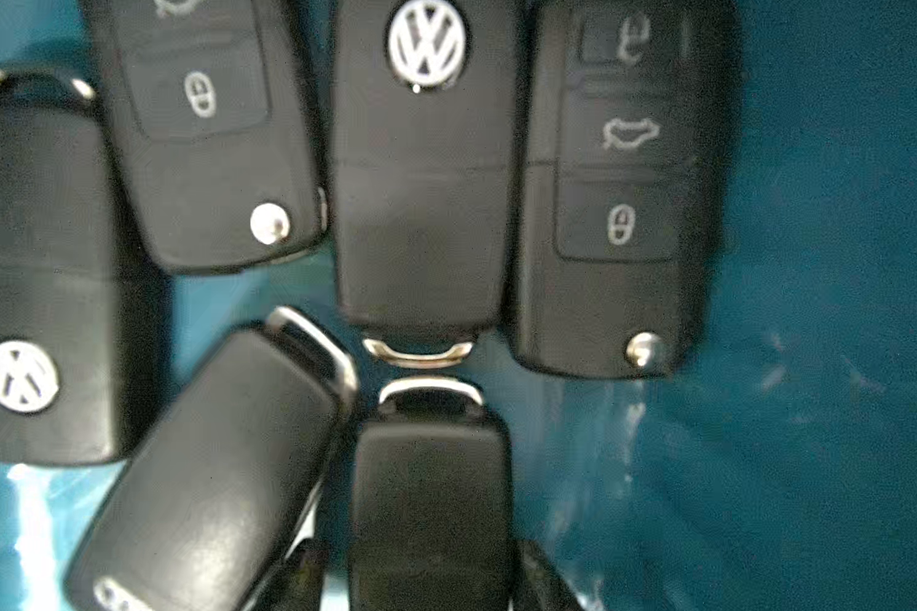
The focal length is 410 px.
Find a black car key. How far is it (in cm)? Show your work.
Location: (198, 51)
Endpoints: (109, 120), (306, 75)
Size in pixels = √((306 - 109)² + (120 - 75)²) = 202 px
Physical size ≈ 3.1 cm
Depth = focal length × physical size / size in pixels = 410 × 3.1 / 202 = 6.3 cm
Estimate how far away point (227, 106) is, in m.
0.06
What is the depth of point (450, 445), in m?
0.07
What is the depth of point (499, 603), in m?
0.08
